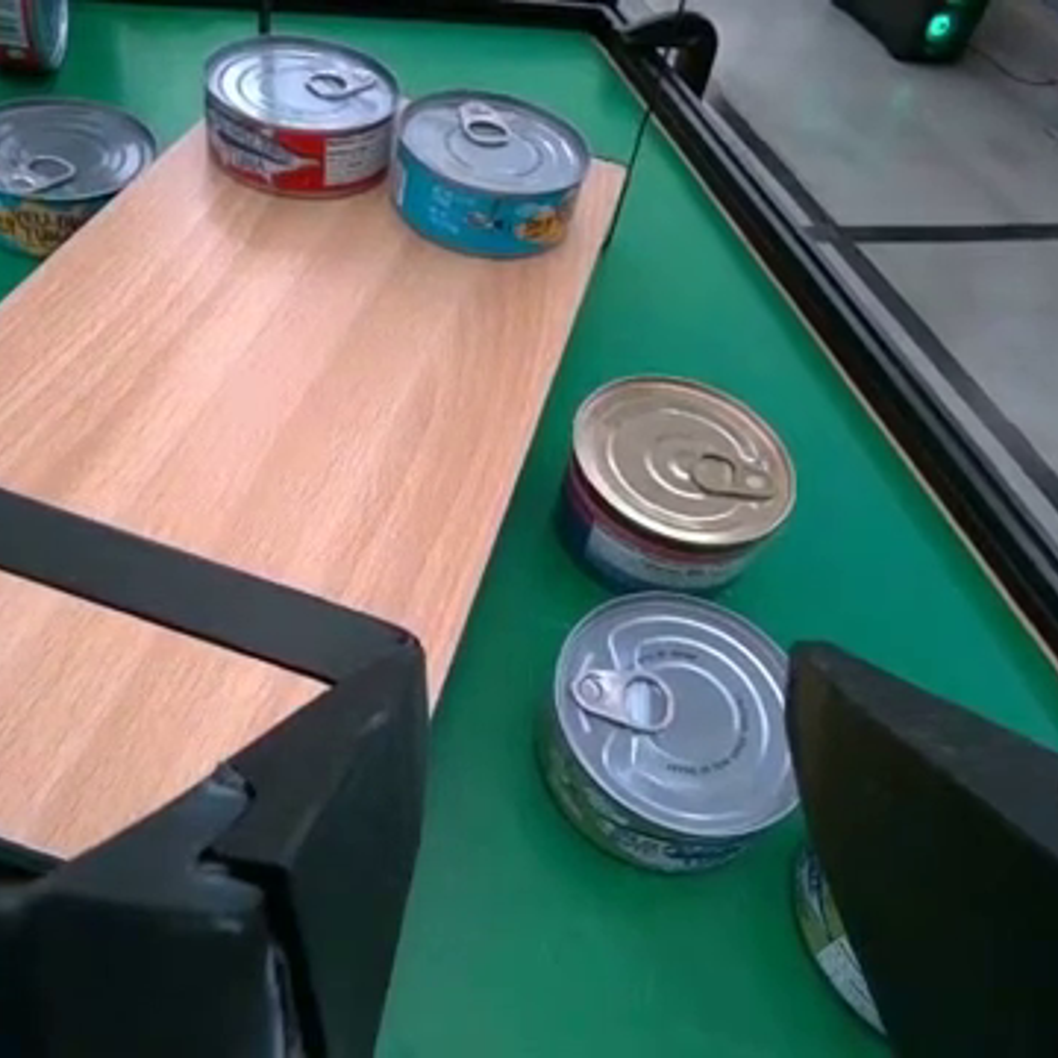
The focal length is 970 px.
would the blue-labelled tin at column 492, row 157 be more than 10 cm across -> nope
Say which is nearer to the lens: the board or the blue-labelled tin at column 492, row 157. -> Closer: the board
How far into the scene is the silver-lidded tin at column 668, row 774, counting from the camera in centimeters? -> Around 28.9 cm.
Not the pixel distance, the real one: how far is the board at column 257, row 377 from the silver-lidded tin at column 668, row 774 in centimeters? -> I'd say 19.4 cm.
